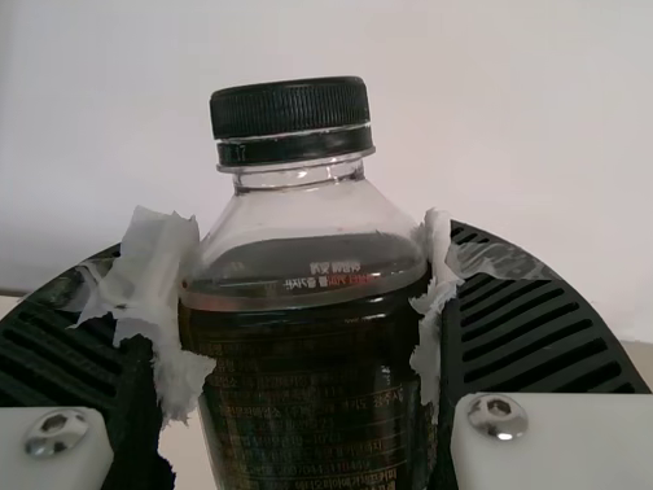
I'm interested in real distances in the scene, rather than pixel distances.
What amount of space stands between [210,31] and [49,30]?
4.46 inches

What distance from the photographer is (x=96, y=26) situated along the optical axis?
371mm

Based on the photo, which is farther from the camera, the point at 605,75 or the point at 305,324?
the point at 605,75

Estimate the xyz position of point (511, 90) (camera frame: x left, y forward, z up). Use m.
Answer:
(-0.181, 0.484, 0.152)

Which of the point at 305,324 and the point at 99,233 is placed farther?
the point at 99,233

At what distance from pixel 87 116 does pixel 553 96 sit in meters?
0.43

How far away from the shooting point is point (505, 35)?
1.461 feet

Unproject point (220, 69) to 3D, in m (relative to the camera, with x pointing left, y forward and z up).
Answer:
(0.087, 0.418, 0.146)

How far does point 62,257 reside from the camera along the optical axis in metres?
0.53

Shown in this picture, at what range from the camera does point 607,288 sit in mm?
702

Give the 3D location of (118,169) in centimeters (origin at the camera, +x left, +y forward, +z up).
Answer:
(19.1, 46.7, 7.0)

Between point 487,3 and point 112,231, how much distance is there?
0.42 m

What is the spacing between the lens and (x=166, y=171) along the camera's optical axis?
1.582 feet

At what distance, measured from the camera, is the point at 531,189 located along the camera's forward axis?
570 millimetres

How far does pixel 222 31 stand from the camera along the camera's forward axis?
0.40 meters

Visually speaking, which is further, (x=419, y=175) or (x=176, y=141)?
(x=419, y=175)

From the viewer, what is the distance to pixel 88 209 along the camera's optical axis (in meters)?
0.49

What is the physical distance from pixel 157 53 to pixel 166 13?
0.03 m

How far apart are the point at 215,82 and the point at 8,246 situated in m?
0.27

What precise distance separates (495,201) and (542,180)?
0.06 m

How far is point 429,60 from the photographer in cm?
45.2

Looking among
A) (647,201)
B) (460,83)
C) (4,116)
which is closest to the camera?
(4,116)

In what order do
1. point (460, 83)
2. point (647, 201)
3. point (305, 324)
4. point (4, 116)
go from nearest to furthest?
point (305, 324), point (4, 116), point (460, 83), point (647, 201)
